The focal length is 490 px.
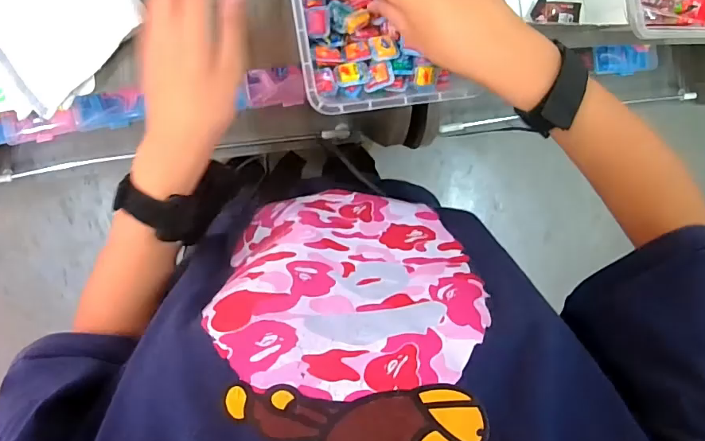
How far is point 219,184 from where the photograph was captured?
0.373m

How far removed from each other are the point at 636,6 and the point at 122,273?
0.490 metres

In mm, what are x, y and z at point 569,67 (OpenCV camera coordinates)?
(147, -96, 291)

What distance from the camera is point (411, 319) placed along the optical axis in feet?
0.846

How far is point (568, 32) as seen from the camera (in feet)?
1.496

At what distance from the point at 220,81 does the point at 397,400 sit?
0.733 ft

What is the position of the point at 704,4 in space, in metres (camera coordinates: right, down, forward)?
(0.409, -0.221, 0.405)

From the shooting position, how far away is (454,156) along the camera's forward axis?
1.390m

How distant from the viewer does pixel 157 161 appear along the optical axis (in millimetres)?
312

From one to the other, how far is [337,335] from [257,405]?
0.057 metres

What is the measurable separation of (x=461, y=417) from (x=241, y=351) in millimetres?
108

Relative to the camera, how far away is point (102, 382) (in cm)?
24.1

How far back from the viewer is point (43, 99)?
384mm

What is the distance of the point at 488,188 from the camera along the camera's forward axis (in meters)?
1.421

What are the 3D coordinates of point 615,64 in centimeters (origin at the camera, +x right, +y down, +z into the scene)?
(37.5, -20.2, 58.7)

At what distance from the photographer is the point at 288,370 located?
8.78 inches
